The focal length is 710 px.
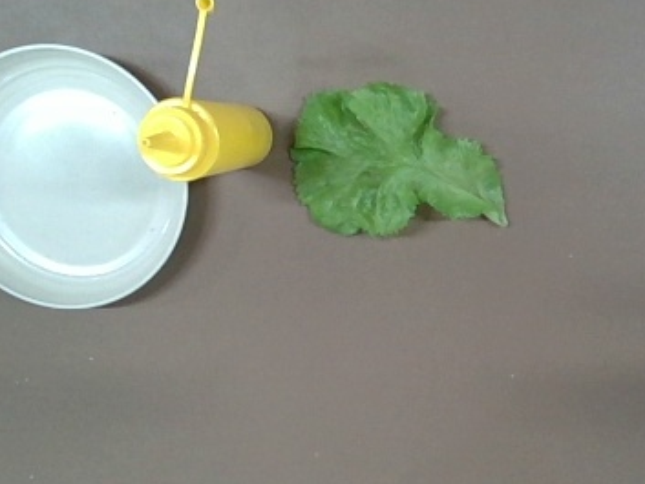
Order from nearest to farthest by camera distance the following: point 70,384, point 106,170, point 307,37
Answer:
point 307,37 < point 106,170 < point 70,384

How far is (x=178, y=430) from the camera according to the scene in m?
0.596

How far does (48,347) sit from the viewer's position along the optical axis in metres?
0.602

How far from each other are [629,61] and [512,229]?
0.483ft

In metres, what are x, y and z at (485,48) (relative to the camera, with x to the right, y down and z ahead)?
(0.118, -0.141, 0.507)

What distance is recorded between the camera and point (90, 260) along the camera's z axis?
1.884ft

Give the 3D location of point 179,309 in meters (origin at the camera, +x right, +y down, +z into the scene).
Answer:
(-0.112, 0.054, 0.577)

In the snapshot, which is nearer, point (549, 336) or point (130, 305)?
point (549, 336)

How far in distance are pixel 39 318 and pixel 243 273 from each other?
0.577 feet

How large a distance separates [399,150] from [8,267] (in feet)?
1.048

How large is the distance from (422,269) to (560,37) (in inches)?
7.78

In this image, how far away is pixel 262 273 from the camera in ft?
1.841

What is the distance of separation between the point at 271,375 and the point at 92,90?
25.7 cm

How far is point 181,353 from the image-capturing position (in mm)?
583

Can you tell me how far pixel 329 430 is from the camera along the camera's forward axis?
57.3 cm

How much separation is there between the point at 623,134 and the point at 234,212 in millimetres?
298

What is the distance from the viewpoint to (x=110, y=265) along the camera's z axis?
22.45 inches

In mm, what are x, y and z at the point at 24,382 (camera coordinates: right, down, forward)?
(-246, 117, 611)

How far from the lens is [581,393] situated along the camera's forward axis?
0.534 meters

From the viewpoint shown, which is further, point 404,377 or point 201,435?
point 201,435

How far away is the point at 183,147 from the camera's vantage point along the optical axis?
39.9 centimetres

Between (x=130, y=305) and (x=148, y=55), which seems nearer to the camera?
(x=148, y=55)

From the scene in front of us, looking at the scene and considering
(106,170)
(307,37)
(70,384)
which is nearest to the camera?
(307,37)
